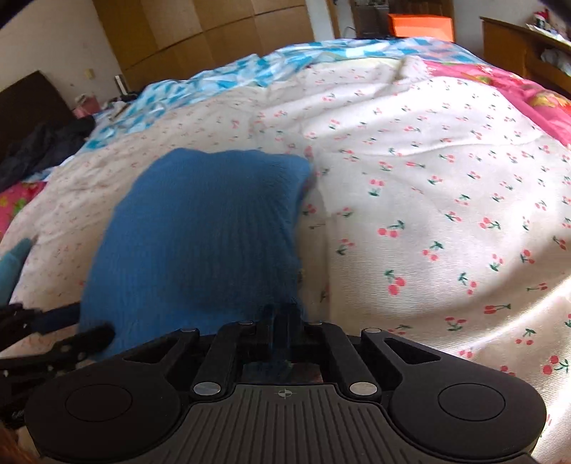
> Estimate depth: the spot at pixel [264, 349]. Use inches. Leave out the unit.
3.2
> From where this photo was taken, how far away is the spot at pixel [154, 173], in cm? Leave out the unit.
27.6
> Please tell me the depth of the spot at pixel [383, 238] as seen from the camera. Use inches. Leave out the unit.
6.6
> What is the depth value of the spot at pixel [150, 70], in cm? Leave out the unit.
174.1
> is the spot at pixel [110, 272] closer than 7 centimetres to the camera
no
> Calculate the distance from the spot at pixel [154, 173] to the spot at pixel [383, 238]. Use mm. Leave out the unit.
255
